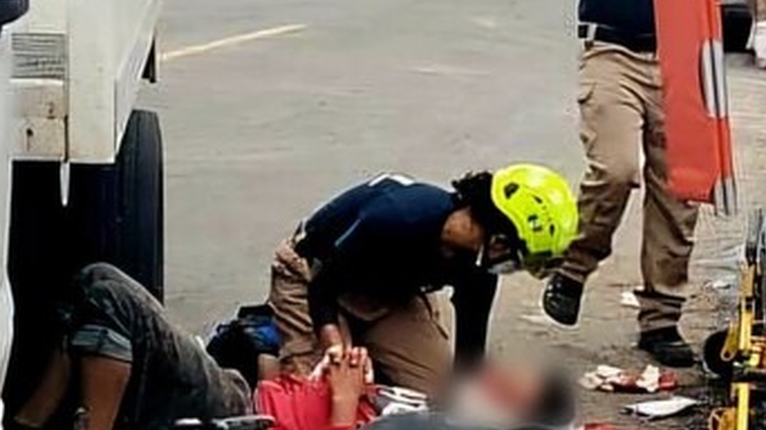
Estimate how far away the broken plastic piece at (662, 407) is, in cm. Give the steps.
Edges: (630, 413), (697, 400)
Actual span ≈ 22.4 cm
Apparent span = √((697 - 630)² + (413 - 400)²) = 68 px
Focal length ≈ 1960 px
Distance from the camera = focal length × actual span / apparent span = 1960 × 22.4 / 68 = 645.6 cm
